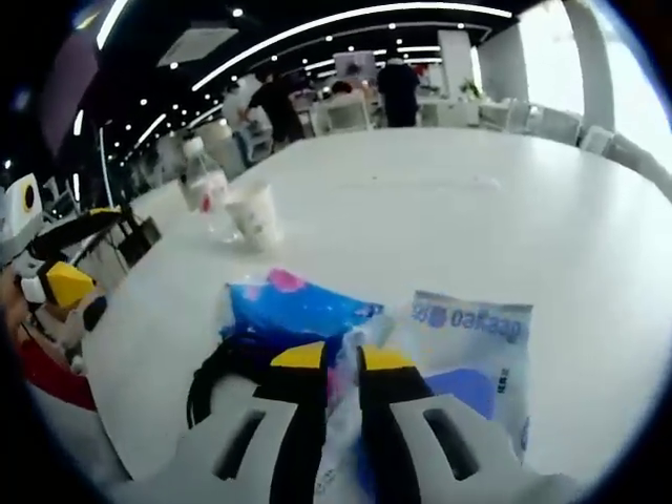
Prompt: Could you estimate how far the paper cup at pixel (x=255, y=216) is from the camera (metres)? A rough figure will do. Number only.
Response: 0.26

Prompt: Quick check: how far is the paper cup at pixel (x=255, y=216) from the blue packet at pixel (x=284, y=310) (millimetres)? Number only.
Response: 146

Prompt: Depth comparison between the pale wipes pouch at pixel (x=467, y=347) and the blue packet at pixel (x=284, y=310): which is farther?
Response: blue packet

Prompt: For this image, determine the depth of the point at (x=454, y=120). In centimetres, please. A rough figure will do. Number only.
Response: 223

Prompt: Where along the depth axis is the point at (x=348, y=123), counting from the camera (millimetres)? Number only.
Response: 2117

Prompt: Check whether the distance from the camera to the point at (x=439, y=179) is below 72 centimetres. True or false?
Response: True

